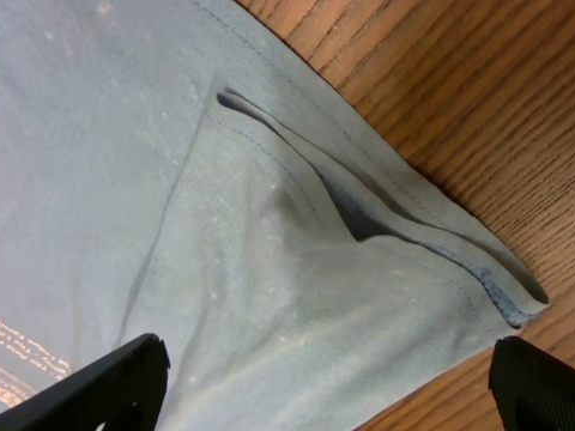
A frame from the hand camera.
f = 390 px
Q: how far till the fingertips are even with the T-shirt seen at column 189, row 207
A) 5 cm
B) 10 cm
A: B
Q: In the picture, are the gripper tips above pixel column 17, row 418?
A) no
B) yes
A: B
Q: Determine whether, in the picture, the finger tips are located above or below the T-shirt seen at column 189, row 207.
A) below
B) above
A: A
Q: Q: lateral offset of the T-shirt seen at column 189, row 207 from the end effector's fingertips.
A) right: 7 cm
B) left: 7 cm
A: B
